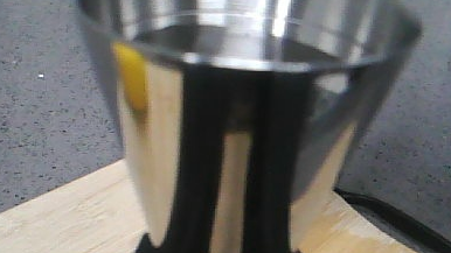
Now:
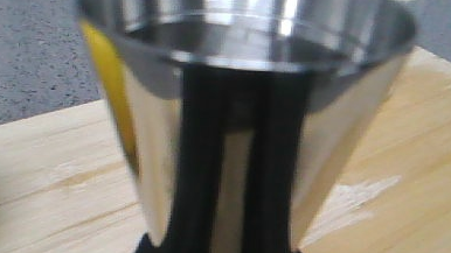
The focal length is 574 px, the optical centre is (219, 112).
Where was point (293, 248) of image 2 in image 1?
on the gripper
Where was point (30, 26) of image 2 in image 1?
out of view
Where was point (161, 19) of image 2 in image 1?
moved
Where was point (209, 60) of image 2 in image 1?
moved
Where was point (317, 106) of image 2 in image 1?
moved
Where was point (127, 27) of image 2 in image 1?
moved
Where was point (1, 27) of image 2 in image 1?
out of view
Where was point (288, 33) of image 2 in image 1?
moved
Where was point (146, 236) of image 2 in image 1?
on the gripper
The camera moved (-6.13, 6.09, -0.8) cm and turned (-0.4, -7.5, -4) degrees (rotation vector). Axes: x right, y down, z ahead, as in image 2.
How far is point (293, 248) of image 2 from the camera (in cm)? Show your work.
Same point in image 1: it moves with the camera, so can't triangulate
Depth by eye ≈ 8.9 cm
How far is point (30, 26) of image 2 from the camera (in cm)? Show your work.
Same point in image 1: out of view, so can't triangulate
Depth by eye ≈ 37.6 cm
